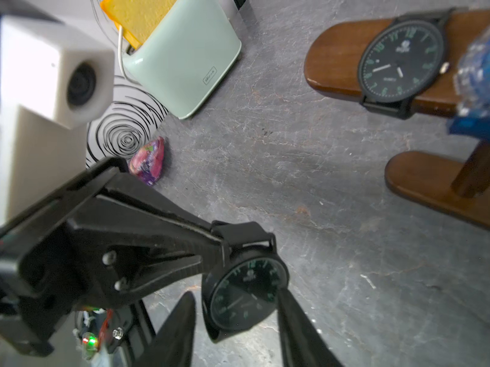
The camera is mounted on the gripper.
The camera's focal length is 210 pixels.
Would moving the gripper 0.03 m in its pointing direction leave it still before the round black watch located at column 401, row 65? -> yes
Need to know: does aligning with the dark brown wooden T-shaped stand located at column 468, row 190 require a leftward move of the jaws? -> no
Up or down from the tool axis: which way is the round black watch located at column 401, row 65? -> Go up.
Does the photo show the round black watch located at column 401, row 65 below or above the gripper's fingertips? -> The round black watch located at column 401, row 65 appears above the gripper's fingertips in the photo.
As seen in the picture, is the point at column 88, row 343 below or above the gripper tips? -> The point at column 88, row 343 appears below the gripper tips in the picture.
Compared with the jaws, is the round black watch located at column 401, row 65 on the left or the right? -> Right!
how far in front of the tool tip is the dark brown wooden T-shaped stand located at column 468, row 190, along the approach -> Something like 9.2 cm.
